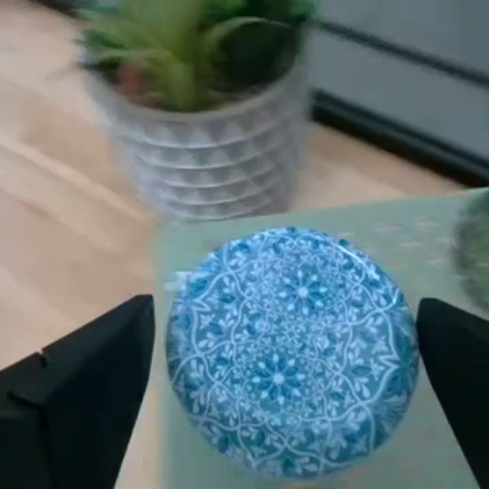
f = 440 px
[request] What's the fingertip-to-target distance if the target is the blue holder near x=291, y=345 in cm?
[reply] 1.7 centimeters
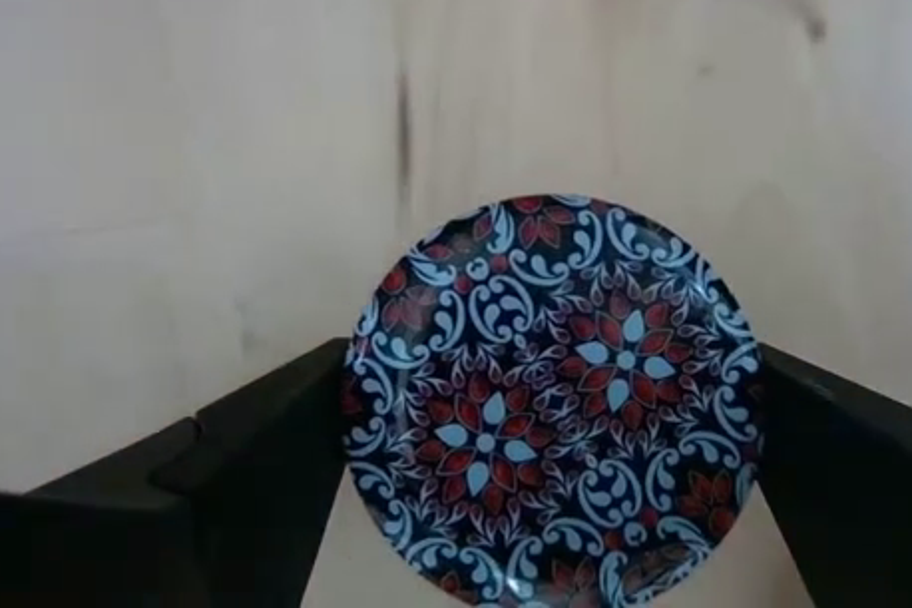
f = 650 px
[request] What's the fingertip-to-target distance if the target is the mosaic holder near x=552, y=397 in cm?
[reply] 1.9 centimeters
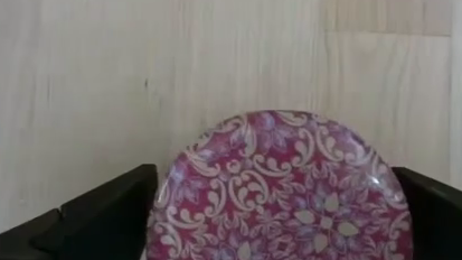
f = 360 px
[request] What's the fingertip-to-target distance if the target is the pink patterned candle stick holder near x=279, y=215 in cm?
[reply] 2.9 centimeters
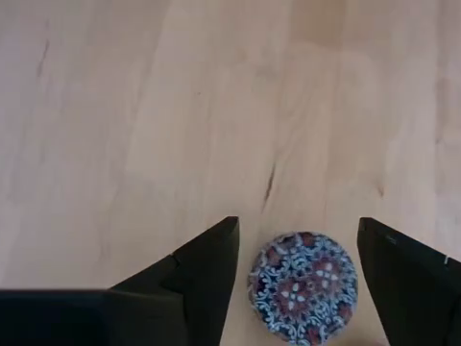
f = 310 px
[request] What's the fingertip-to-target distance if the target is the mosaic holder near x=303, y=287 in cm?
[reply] 8.0 centimeters
